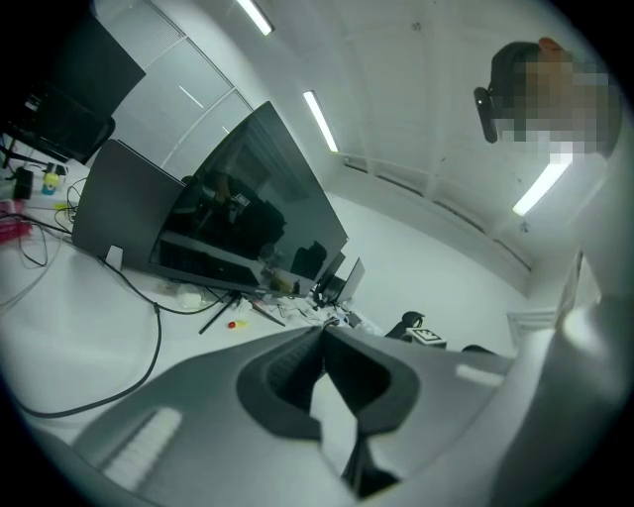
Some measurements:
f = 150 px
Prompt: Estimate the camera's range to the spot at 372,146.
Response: 264 cm.

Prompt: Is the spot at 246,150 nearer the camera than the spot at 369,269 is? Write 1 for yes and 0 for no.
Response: 1

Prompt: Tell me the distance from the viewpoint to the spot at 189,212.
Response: 21 cm.

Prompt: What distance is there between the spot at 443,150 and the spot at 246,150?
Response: 282 cm.

